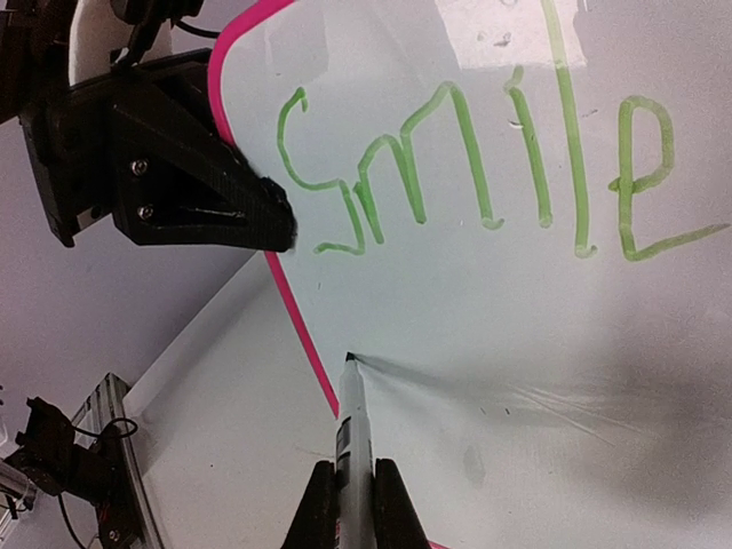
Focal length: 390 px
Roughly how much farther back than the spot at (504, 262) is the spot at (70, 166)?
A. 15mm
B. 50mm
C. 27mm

C

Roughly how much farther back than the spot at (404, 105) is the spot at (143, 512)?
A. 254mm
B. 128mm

A

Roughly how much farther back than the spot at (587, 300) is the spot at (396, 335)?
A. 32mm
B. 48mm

B

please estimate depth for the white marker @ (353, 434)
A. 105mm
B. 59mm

A

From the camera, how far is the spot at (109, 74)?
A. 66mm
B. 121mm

B

